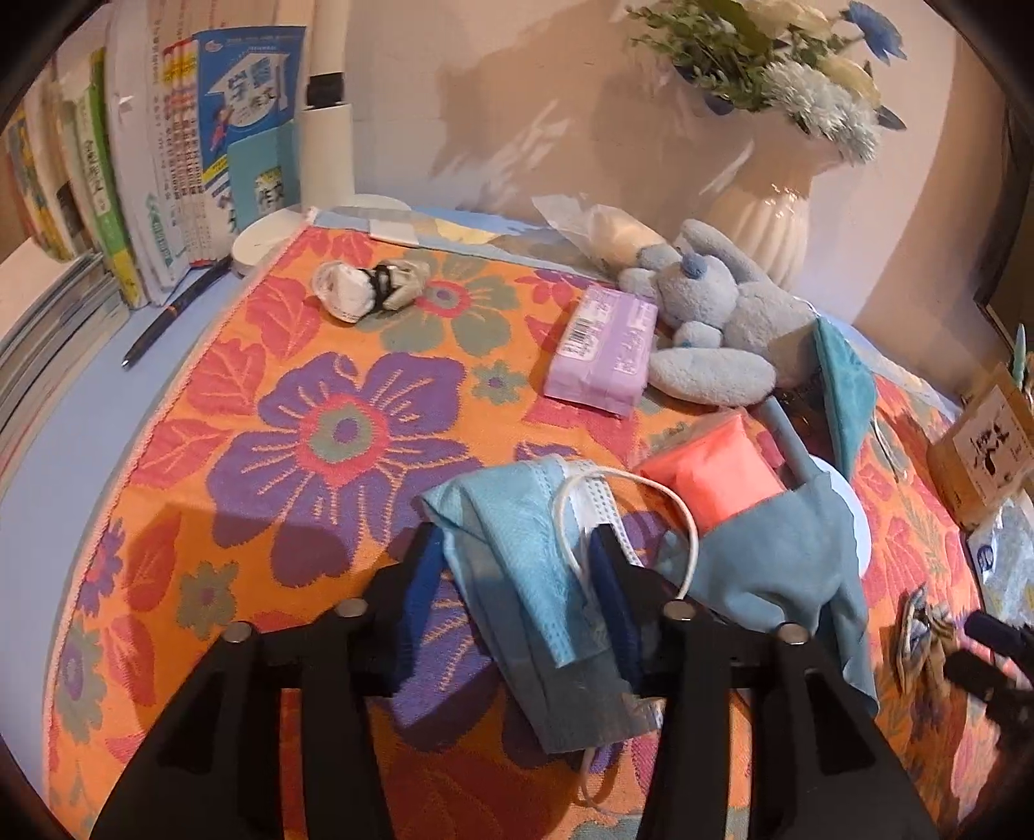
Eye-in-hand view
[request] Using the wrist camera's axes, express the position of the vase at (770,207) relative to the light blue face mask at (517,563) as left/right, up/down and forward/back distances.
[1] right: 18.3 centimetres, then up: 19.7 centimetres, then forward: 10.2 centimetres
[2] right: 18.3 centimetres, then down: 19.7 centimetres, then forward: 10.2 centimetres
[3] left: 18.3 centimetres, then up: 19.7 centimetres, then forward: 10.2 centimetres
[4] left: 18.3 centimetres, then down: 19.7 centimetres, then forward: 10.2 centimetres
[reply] [1] right: 18.3 centimetres, then up: 19.7 centimetres, then forward: 10.2 centimetres
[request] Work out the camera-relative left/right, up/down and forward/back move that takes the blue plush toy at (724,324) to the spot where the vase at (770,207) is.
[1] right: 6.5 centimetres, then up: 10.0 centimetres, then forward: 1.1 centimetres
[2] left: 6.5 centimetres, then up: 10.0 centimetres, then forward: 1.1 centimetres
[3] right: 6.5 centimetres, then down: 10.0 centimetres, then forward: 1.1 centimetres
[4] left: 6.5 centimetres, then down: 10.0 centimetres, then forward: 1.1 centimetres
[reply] [1] right: 6.5 centimetres, then up: 10.0 centimetres, then forward: 1.1 centimetres
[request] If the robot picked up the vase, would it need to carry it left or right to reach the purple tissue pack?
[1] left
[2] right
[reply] [1] left
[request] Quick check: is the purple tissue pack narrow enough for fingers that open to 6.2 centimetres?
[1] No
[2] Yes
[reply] [2] Yes
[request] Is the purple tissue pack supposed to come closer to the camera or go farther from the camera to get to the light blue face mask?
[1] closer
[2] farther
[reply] [1] closer
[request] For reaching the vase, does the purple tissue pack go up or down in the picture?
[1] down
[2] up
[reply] [2] up
